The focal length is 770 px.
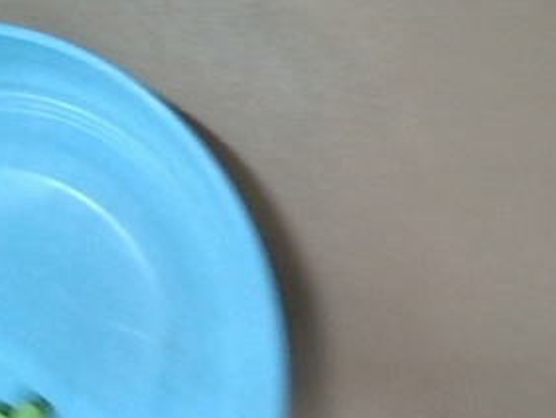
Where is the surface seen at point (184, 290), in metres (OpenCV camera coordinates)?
(-0.027, 0.024, 0.221)

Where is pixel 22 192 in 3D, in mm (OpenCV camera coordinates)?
(-79, -5, 235)

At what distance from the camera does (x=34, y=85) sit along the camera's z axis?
22.5cm

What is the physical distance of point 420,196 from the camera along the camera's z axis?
217 mm

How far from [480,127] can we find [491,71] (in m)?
0.015

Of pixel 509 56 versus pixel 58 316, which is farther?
pixel 58 316

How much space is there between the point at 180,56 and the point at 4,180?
6.6cm

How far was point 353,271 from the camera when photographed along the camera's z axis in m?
0.220

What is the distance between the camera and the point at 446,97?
0.709 ft

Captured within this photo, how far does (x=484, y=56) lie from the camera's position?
0.214 m

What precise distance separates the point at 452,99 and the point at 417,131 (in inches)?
0.49

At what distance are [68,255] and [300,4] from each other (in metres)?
0.100

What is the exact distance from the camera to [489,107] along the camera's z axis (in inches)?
8.41

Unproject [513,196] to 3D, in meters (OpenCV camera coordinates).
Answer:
(0.064, -0.003, 0.212)

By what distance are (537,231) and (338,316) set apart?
59 mm

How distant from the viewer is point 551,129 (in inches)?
8.28

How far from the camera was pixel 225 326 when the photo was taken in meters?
0.214

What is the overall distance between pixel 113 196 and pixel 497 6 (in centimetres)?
11.9

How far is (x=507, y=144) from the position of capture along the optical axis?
212mm
